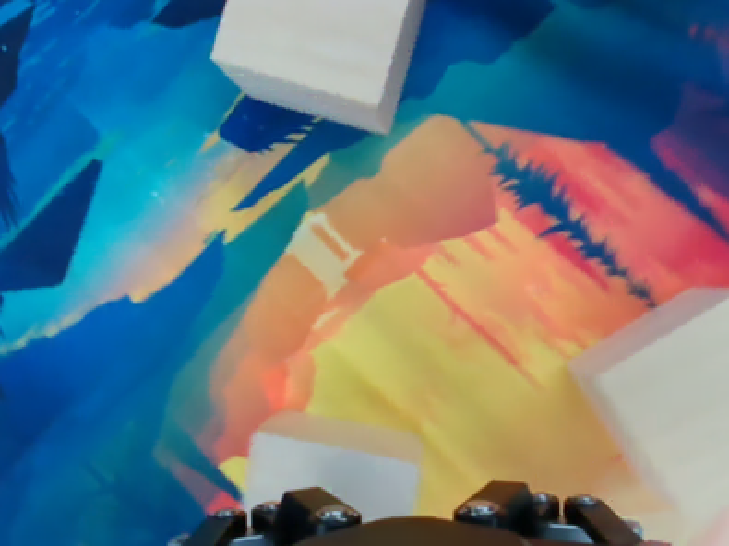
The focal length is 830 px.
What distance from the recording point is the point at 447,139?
34.6cm

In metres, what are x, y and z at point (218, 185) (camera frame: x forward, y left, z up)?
(0.353, 0.061, 0.037)

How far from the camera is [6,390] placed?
356mm

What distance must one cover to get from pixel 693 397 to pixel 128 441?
8.81 inches

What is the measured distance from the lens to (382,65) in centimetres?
29.0

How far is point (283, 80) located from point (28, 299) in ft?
0.491

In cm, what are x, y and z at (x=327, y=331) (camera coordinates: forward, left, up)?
(34.7, 1.5, -2.4)

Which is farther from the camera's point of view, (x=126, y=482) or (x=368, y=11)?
(x=126, y=482)

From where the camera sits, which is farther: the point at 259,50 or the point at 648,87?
the point at 648,87

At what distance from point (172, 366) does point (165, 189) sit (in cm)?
7.4

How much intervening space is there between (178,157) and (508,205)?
139 millimetres

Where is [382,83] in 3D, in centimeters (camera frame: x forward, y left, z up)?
(29.0, -0.6, 6.6)

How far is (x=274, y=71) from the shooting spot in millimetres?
293

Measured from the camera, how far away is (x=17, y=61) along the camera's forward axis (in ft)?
1.183

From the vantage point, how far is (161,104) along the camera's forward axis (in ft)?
1.167

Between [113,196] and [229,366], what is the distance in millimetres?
86

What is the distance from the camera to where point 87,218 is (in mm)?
357

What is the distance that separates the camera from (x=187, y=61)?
355 mm

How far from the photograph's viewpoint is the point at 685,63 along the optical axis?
339 mm
